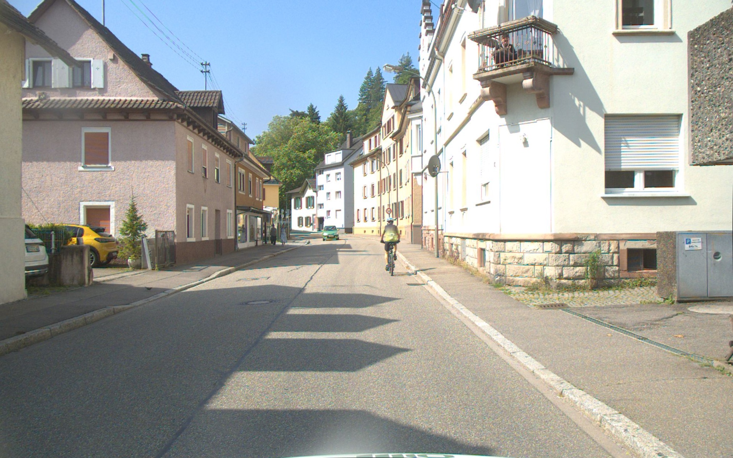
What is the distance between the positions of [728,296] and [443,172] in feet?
50.1

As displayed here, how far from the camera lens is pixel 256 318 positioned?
1039 centimetres

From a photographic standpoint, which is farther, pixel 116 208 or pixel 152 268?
pixel 116 208

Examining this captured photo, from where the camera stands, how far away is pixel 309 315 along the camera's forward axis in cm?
1054

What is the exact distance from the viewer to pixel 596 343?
7812 millimetres

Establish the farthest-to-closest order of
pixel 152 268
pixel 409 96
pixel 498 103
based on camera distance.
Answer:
pixel 409 96
pixel 152 268
pixel 498 103

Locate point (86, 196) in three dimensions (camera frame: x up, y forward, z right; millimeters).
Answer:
(1019, 23137, -10730)

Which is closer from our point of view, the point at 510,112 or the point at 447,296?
the point at 447,296

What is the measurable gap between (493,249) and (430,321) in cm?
568

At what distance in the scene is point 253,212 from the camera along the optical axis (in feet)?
140

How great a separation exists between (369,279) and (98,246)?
9904 mm

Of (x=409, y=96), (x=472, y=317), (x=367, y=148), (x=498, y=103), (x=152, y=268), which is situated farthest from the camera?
(x=367, y=148)

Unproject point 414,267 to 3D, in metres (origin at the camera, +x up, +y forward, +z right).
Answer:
(-1.42, 21.66, 1.47)

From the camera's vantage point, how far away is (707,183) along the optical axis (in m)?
13.9

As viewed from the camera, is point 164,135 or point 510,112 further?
point 164,135

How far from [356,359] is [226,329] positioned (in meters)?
2.94

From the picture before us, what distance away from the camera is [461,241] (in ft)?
70.0

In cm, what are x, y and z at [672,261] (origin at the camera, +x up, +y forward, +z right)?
(-61, 1095, 534)

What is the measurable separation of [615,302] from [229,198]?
83.1ft

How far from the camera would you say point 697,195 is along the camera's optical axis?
45.7 feet

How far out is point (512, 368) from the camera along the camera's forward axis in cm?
681

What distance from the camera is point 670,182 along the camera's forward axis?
1465 cm

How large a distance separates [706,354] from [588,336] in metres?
1.66
